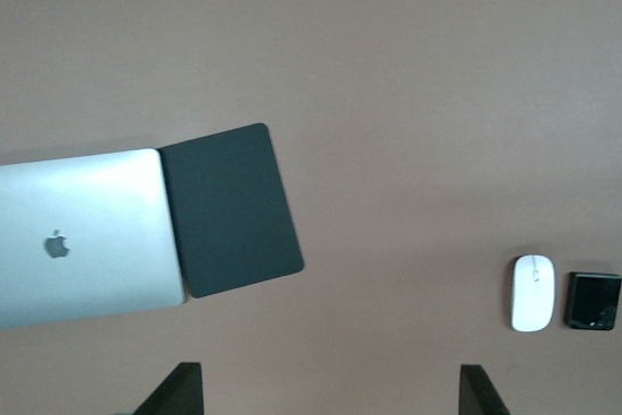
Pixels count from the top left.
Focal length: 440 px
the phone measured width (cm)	8
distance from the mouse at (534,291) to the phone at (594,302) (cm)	10
